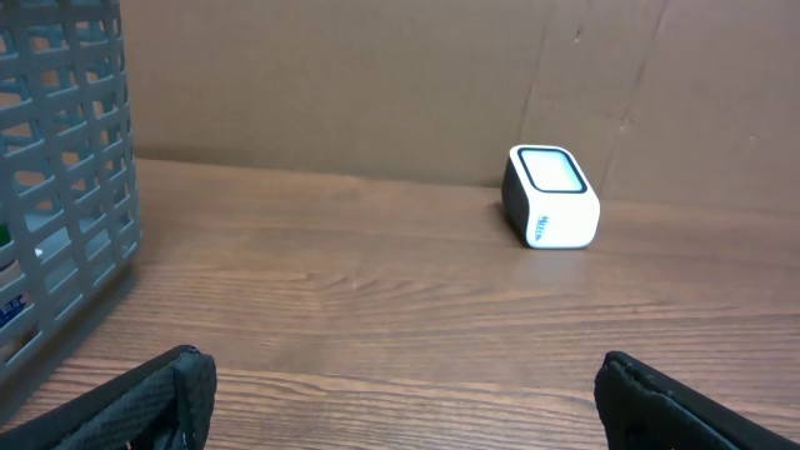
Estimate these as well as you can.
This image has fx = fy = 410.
how far till the fingertips are even with the grey basket at (68, 175)
Tell me briefly. -> It's 16.2 cm.
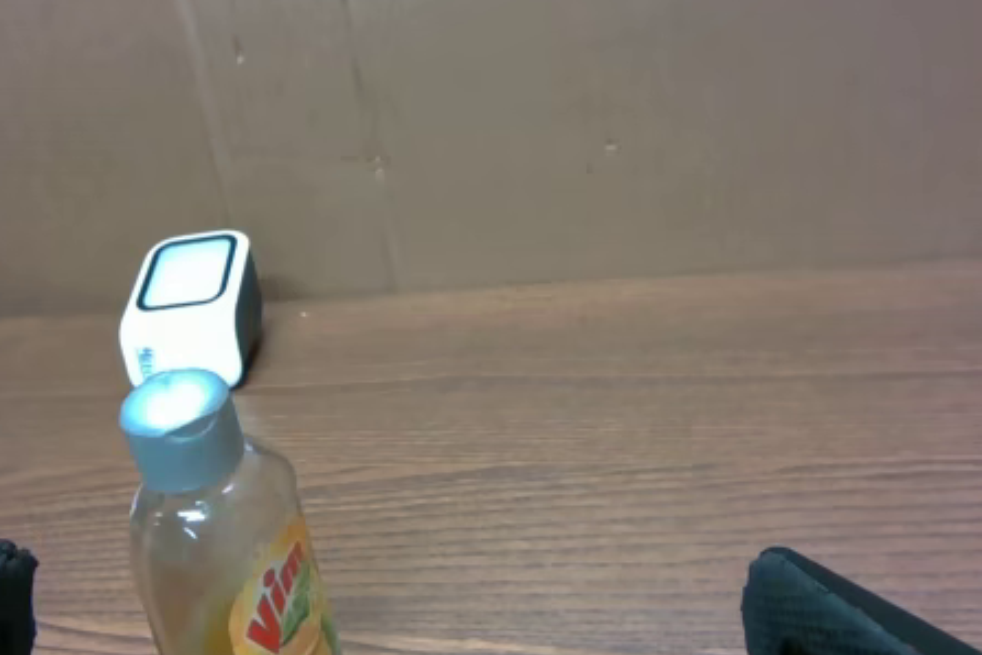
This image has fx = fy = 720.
how far till the fingertips are even with the bottle at (231, 596)
Tell me briefly. -> It's 8.2 cm.
